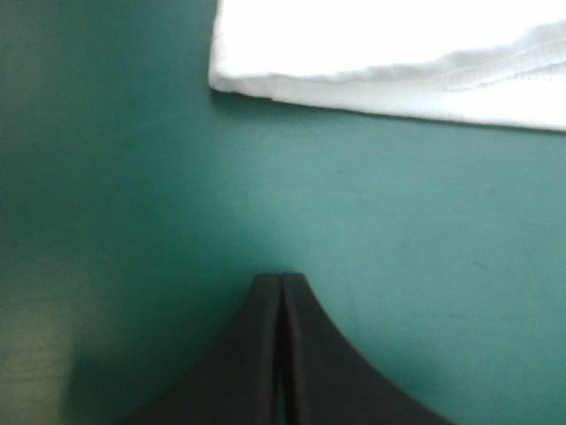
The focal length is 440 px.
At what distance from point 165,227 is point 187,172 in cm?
1.7

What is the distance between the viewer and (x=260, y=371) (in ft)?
0.238

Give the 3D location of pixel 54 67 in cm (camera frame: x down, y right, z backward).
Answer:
(-3.6, -6.5, -12.8)

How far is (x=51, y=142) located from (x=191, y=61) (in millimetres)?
46

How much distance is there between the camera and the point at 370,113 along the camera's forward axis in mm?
135

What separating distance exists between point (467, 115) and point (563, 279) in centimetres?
5.7

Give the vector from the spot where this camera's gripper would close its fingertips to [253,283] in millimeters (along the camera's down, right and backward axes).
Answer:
(-8, -8, 11)

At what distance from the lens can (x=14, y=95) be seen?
12.7cm

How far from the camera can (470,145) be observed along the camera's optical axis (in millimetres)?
136

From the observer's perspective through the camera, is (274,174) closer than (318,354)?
No

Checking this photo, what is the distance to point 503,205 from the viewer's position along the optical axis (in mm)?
133

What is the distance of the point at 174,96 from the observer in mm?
131

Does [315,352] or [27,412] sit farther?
[27,412]

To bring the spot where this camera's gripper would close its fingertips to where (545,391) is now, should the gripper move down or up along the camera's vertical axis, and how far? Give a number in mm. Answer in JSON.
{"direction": "down", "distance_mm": 26}

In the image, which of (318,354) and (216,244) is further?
(216,244)

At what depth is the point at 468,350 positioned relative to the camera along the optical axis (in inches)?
4.94

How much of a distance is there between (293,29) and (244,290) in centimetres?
7.6

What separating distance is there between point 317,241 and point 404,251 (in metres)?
0.026

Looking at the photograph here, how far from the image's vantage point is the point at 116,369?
116 millimetres

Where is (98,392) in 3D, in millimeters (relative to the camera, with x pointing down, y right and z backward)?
(53, -47, -115)

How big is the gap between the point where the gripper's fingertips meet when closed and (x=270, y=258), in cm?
1.4

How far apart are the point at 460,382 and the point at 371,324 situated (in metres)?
0.029

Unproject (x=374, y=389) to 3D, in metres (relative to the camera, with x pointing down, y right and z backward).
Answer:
(0.030, 0.015, -0.067)

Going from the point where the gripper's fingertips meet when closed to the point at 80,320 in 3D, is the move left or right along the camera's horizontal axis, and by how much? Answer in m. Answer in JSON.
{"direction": "left", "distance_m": 0.055}

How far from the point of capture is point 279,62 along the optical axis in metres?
0.124
